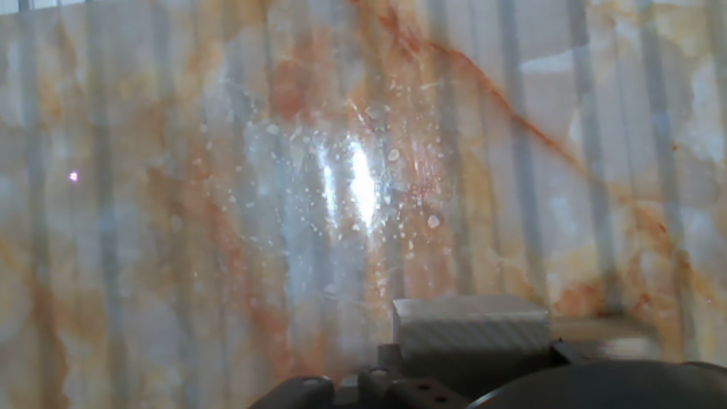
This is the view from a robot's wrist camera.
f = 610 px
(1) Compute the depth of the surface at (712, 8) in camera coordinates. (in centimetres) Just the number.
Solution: 40.0
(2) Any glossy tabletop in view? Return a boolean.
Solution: true
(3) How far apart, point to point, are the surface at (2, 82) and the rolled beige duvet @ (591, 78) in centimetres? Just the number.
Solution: rolled beige duvet not found
